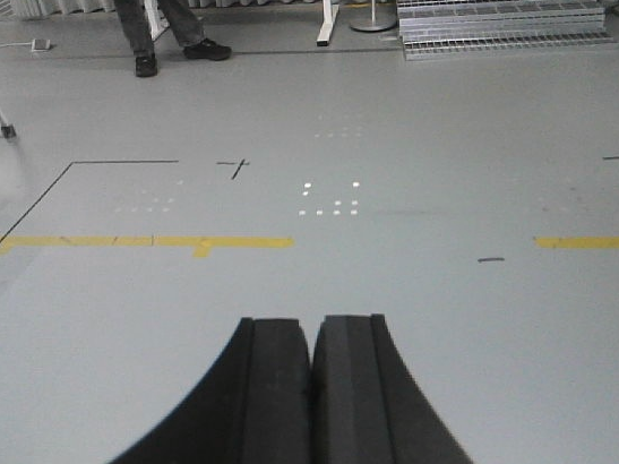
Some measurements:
From the camera's viewpoint, is the spot at pixel (153, 72) closer in than the spot at pixel (181, 325)?
(a) No
(b) Yes
a
How far away from the viewer does the spot at pixel (499, 10) sit?
(a) 5.83 m
(b) 2.76 m
b
Which is nearer to the camera, would you say: the spot at pixel (333, 75) or the spot at pixel (235, 269)?
(a) the spot at pixel (333, 75)
(b) the spot at pixel (235, 269)
b
